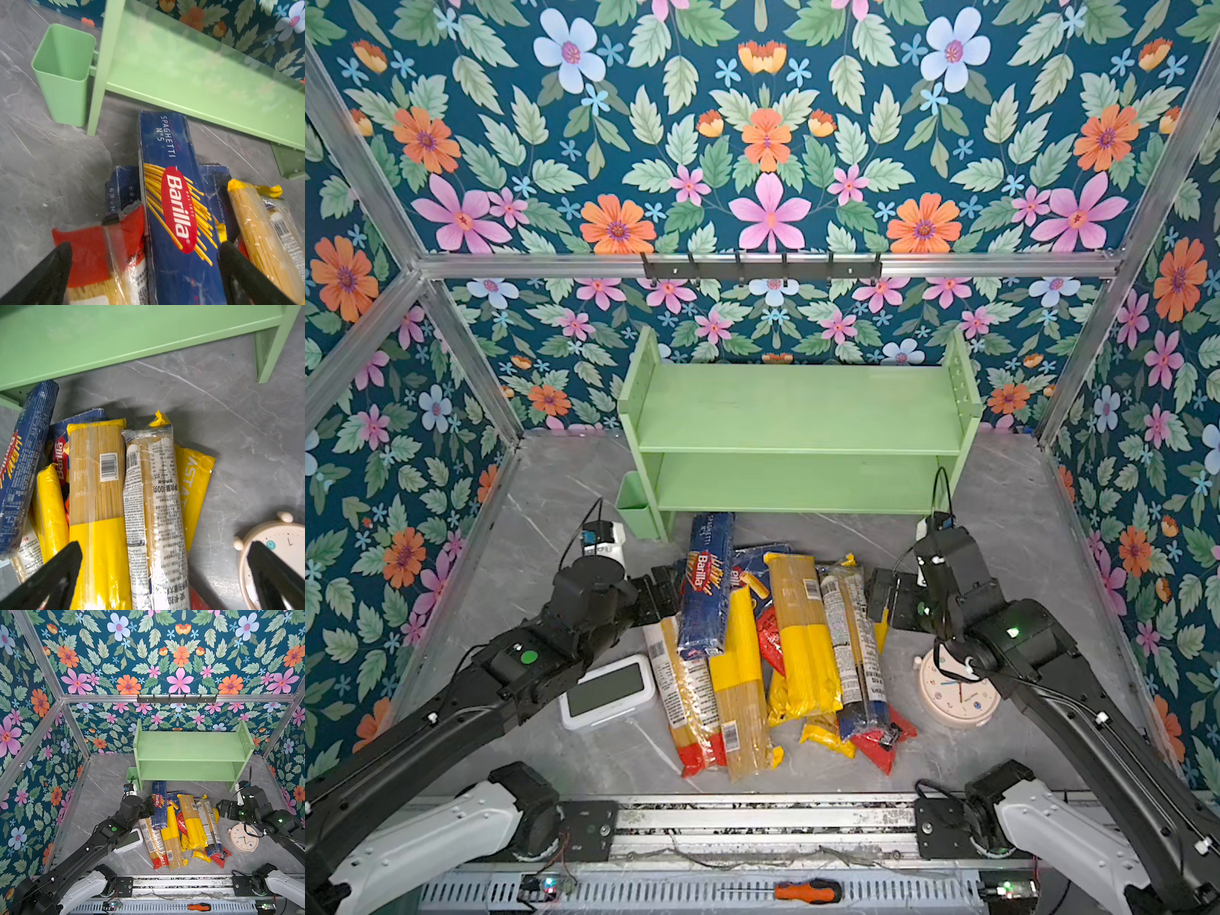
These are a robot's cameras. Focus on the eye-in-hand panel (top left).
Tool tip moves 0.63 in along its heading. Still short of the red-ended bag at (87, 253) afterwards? yes
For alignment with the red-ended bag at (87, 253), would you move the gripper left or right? left
